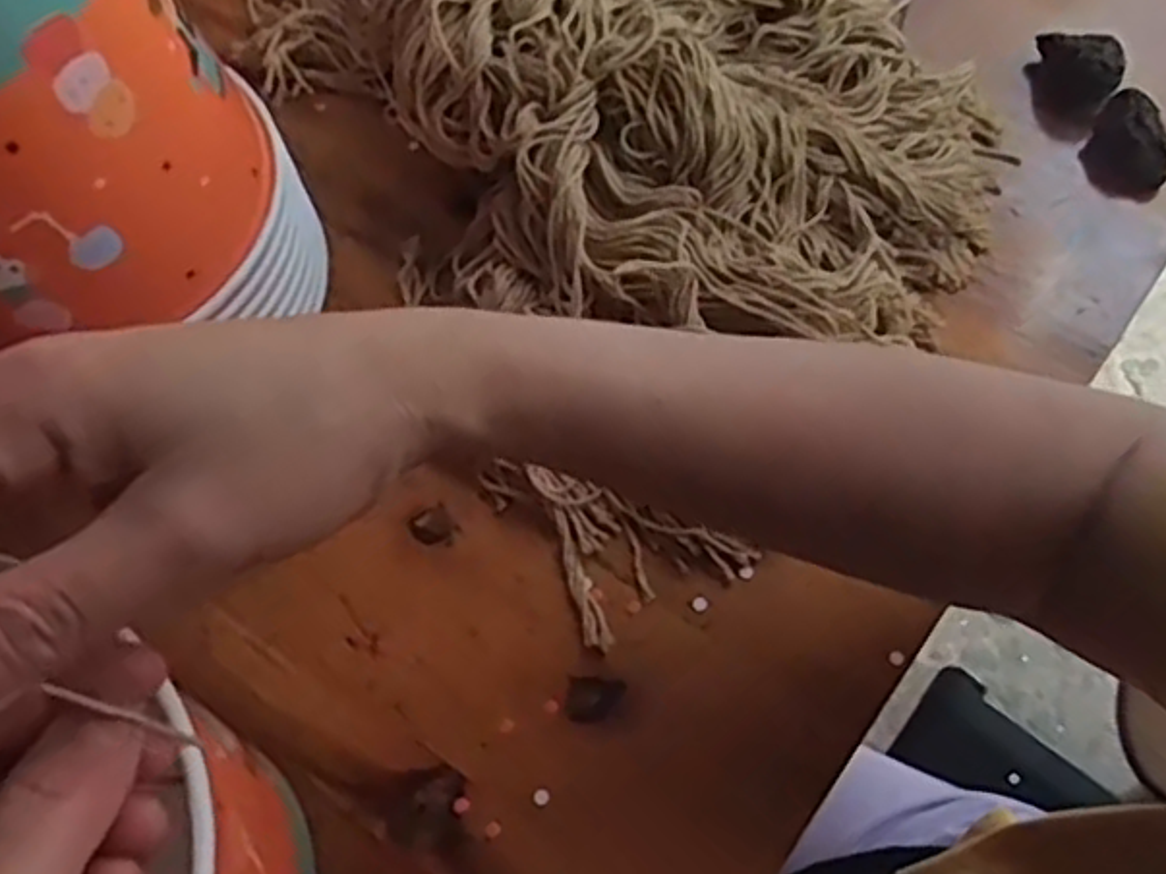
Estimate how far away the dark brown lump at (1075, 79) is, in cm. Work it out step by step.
Endpoints: (1075, 32), (1075, 140)
Physical size ≈ 5.1 cm
Size in pixels = 140 - 32 = 108 px
Focal length ≈ 1090 px
Depth = focal length × physical size / size in pixels = 1090 × 5.1 / 108 = 51.5 cm
